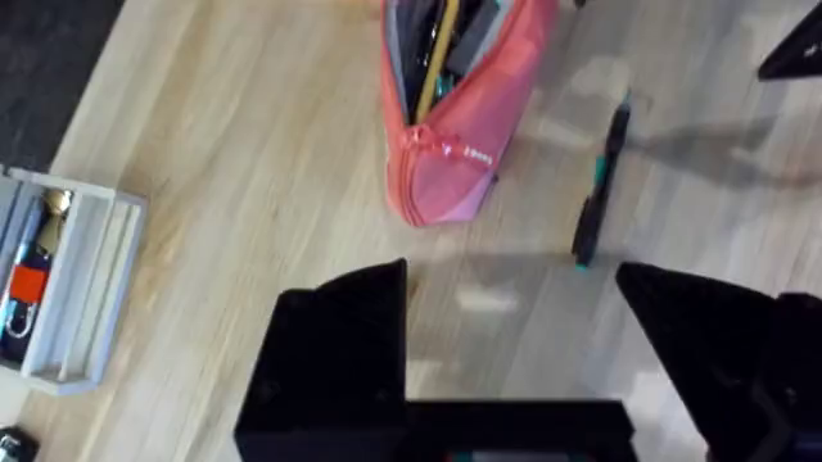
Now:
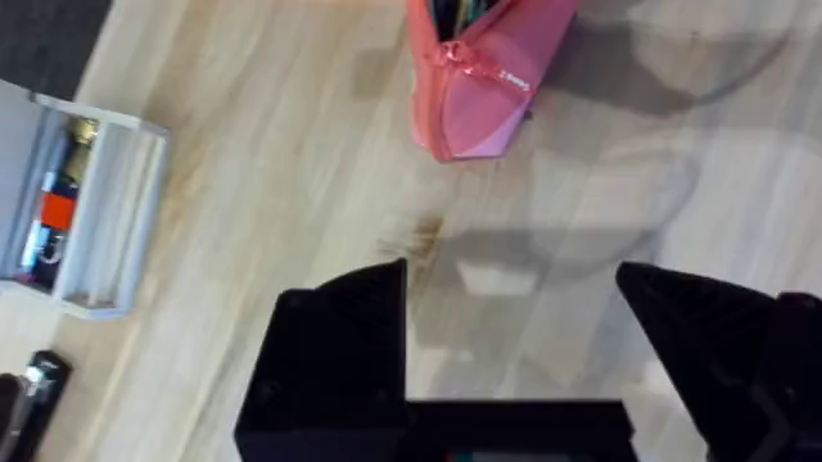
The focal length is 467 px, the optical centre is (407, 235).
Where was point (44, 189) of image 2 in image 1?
[15, 261]
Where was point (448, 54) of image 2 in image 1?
[414, 138]
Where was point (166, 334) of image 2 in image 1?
[140, 406]
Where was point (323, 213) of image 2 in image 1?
[300, 278]
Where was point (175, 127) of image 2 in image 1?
[151, 195]
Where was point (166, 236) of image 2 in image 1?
[141, 304]
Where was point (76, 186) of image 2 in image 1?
[49, 258]
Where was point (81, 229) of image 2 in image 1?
[53, 300]
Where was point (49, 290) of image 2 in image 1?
[18, 366]
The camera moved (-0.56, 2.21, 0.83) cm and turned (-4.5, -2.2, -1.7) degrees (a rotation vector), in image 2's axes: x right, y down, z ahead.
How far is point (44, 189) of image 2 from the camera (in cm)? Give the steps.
In image 1: (15, 261)
Lens distortion: small
With the camera's turn undone = (15, 261) rotated by (4.5, 2.2, 1.7) degrees = (45, 213)
Disparity in y = 213 - 189 = 24 px
Pixels from centre = 213 - 235 = -22 px
Depth = (focal length * move down - pixels from centre * move ahead) / disparity = (467 * 2.21 - (-22) * 0.83) / 24 = (1032.07 - (-18.26)) / 24 = 1050.33 / 24 = 43.8 cm
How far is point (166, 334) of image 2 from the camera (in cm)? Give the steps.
In image 1: (140, 406)
Lens distortion: small
With the camera's turn undone = (140, 406) rotated by (4.5, 2.2, 1.7) degrees = (165, 355)
Disparity in y = 355 - 334 = 21 px
Pixels from centre = 355 - 235 = 120 px
Depth = (focal length * move down - pixels from centre * move ahead) / disparity = (467 * 2.21 - 120 * 0.83) / 21 = (1032.07 - 99.6) / 21 = 932.47 / 21 = 44.4 cm
